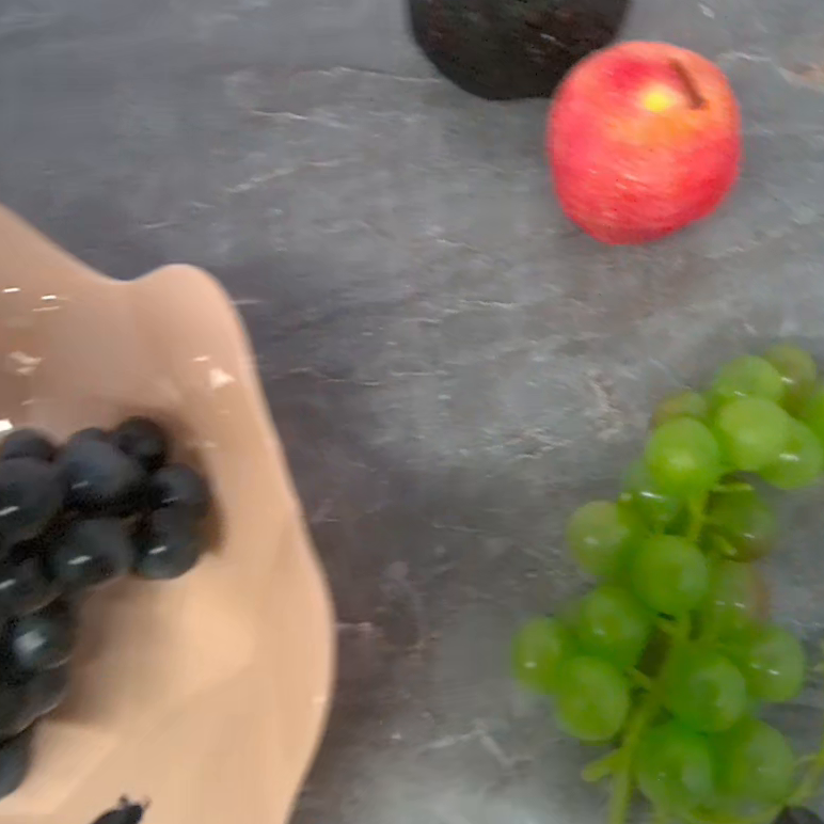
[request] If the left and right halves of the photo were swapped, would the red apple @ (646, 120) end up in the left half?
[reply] yes
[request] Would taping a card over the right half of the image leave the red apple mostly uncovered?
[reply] no
